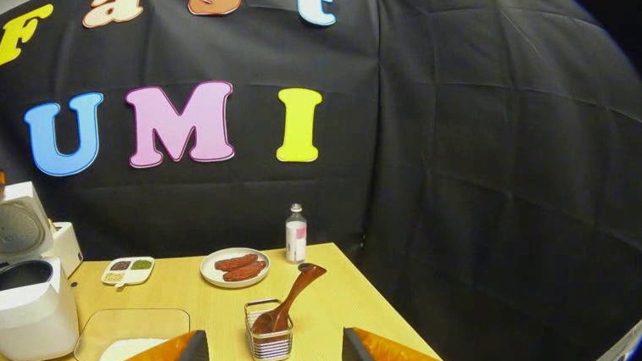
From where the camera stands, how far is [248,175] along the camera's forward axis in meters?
0.92

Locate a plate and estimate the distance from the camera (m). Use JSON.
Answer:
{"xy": [212, 269], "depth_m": 0.687}

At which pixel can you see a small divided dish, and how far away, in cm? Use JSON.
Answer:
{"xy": [128, 269], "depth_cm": 61.0}

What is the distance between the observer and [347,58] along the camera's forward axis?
1.01 metres

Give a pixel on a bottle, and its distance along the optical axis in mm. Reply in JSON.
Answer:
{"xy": [296, 235], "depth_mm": 751}

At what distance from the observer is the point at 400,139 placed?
1.04 meters

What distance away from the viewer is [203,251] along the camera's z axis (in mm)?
891

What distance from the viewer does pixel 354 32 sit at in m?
1.01

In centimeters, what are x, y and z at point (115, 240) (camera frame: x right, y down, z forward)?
(-71.9, 22.2, 74.0)

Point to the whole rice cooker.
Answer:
(25, 313)

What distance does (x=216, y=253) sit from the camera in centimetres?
74.8

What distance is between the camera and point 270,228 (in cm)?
98.9

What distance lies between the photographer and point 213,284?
0.62 metres

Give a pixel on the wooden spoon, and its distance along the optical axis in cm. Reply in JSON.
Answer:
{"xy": [287, 299], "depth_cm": 41.5}

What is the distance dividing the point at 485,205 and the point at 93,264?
4.231ft

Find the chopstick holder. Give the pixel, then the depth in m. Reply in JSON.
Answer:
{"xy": [270, 341], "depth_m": 0.367}

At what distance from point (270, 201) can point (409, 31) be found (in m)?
0.99

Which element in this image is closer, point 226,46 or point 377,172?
point 226,46

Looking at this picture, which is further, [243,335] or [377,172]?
[377,172]

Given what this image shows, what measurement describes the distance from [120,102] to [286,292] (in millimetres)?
841

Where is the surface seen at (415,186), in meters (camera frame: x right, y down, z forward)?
(0.359, 0.015, 0.984)

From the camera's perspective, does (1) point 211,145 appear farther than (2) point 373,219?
No

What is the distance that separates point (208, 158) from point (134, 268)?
47.2 centimetres
